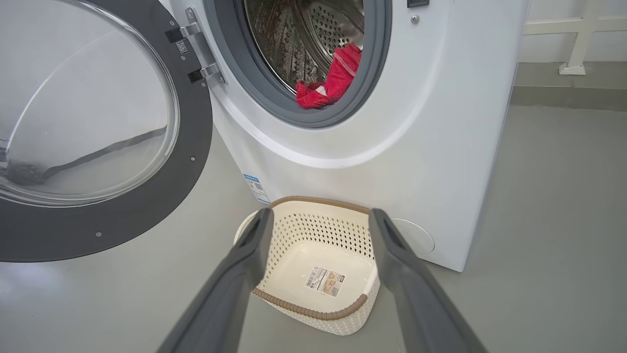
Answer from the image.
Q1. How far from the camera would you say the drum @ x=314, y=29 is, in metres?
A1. Maybe 0.595 metres.

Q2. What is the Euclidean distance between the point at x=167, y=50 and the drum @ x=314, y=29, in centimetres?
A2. Best guess: 34.7 centimetres.

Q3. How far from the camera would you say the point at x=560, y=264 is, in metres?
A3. About 0.412 metres from the camera.

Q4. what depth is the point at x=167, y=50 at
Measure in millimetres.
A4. 412 millimetres.

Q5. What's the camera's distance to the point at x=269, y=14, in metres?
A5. 0.528 metres, roughly.

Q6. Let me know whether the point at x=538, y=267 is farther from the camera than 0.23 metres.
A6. yep

